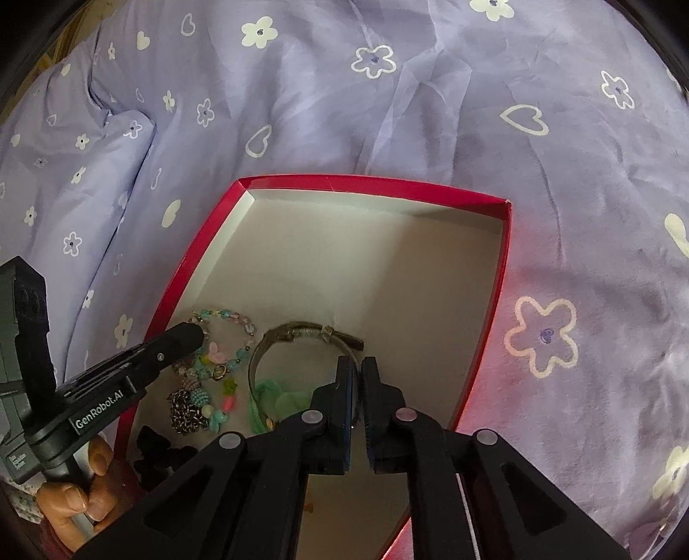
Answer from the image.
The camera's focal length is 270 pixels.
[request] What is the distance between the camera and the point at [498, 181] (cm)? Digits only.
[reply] 13.3
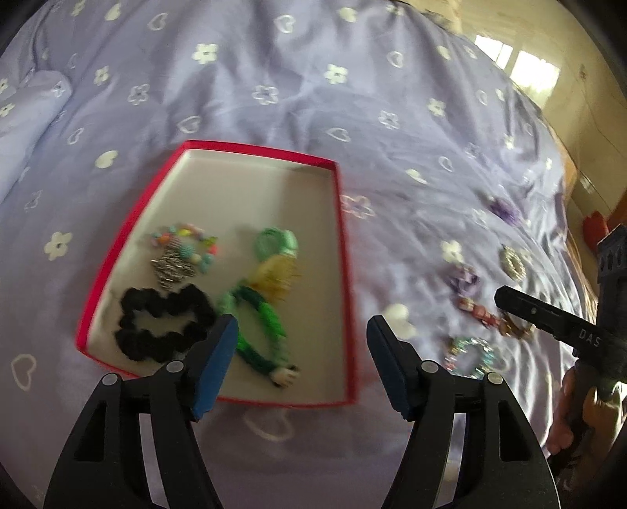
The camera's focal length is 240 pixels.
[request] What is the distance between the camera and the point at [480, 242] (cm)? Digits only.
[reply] 29.8
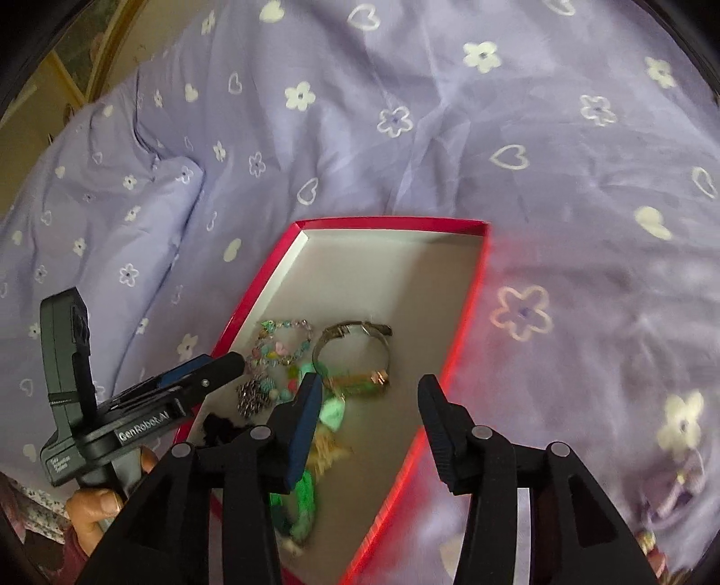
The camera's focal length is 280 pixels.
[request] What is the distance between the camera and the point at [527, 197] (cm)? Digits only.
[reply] 18.6
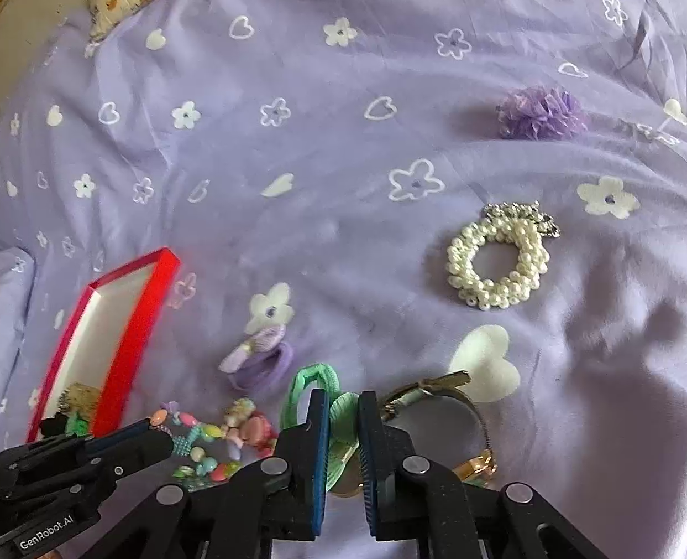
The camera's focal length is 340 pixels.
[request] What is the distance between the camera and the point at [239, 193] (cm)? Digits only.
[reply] 35.7
